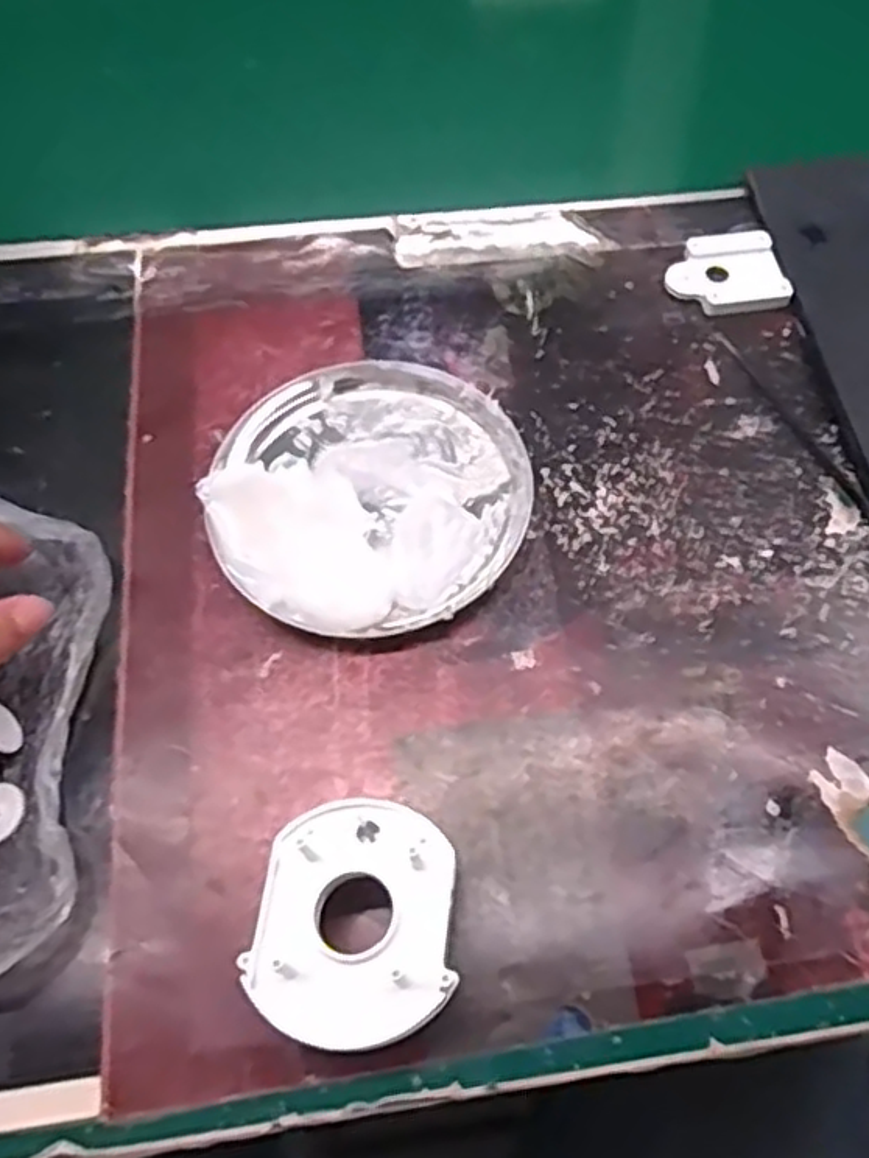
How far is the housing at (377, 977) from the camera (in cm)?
28.6
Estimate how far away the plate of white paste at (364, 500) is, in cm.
36.4
